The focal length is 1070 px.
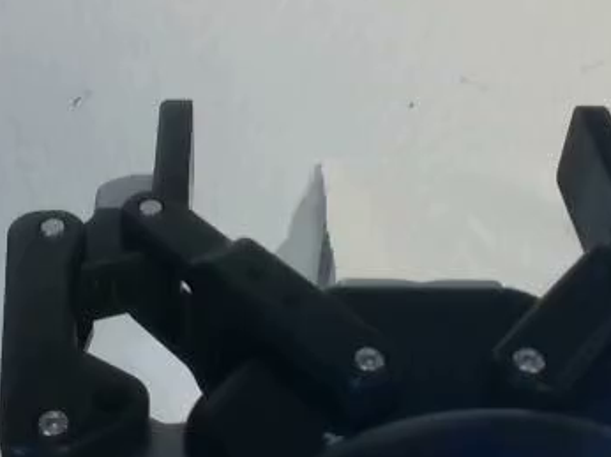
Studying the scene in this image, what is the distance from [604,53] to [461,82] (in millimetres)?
80

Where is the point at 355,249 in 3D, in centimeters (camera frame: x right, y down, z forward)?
(3.3, 1.4, 71.7)

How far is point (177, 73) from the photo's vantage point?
2.055ft

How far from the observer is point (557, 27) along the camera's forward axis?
616 mm

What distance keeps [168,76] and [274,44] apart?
0.07 metres

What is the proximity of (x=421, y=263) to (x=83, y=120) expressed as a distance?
24.8 cm

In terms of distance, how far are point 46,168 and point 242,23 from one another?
0.16 m

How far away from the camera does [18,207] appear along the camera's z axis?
2.274 feet

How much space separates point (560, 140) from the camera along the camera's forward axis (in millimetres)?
669

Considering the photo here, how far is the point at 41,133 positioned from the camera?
65.3 centimetres

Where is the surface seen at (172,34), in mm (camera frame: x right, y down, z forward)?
(-75, -110, 608)

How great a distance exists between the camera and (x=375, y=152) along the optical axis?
67.1 cm

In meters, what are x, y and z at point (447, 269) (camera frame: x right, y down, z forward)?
(0.097, 0.028, 0.741)

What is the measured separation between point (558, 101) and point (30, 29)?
0.31 m

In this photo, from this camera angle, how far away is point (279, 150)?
66.8 centimetres

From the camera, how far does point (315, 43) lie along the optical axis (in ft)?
2.02

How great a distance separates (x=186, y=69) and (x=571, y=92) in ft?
0.74

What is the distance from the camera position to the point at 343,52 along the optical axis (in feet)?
2.04
